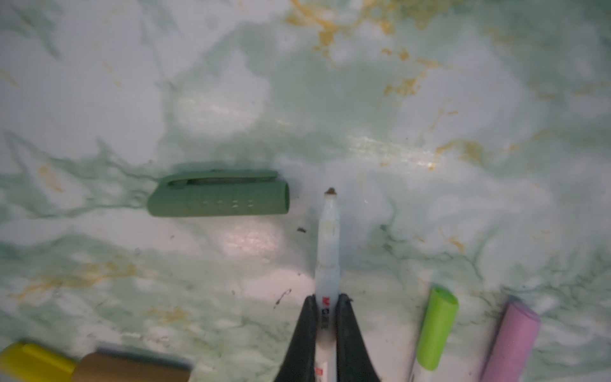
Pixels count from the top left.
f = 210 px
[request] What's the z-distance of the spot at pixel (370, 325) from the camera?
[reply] 11.5 centimeters
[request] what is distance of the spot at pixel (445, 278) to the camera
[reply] 10.7 centimeters
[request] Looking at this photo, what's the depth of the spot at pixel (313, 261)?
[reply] 10.5 centimeters
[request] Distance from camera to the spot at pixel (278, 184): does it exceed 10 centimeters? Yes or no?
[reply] No
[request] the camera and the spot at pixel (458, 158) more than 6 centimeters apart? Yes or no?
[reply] Yes
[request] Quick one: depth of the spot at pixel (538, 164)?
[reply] 9.2 centimeters
